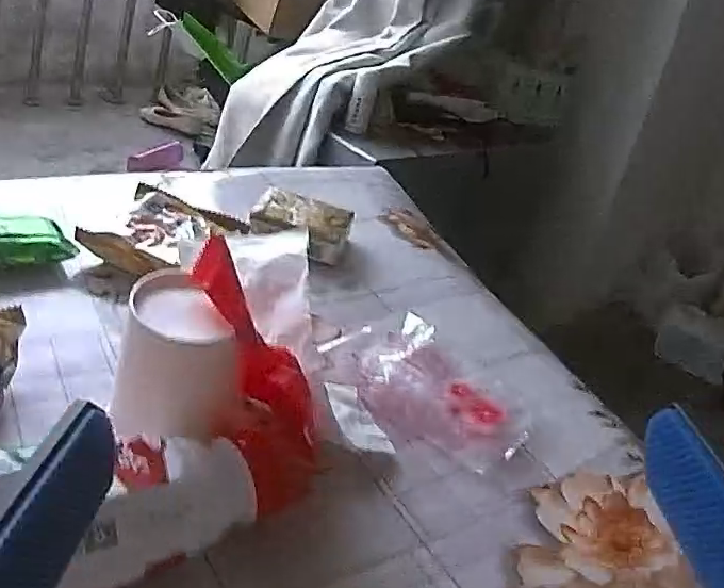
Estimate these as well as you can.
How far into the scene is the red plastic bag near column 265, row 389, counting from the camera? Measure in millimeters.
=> 278
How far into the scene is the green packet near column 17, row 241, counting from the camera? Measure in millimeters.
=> 380
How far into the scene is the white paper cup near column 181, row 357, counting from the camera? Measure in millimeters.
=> 258
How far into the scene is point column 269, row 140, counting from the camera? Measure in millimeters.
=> 1035
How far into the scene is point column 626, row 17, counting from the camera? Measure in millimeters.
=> 1209
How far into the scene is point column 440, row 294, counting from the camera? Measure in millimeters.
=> 502
